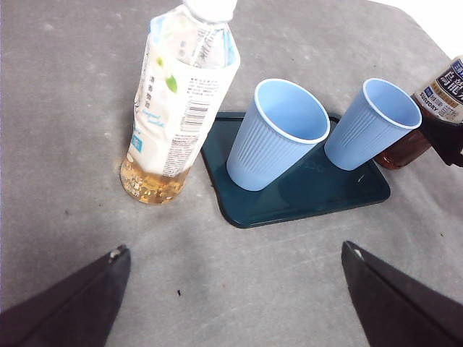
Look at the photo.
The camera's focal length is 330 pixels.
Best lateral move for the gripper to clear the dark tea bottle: left.
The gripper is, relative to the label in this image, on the right.
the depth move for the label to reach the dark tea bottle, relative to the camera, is farther
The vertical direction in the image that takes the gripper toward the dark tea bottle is up.
